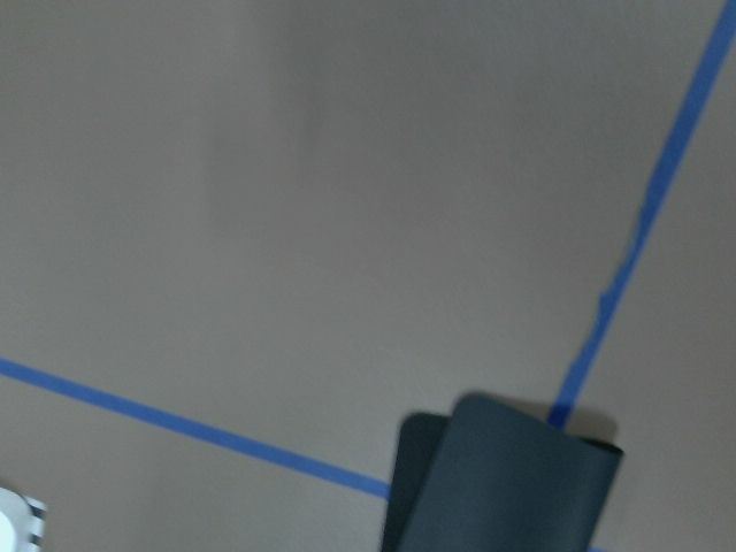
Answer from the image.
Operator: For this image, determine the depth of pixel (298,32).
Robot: 24.9 cm
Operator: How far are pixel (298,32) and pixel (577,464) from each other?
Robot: 25.3 cm
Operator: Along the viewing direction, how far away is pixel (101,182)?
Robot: 27.5 cm
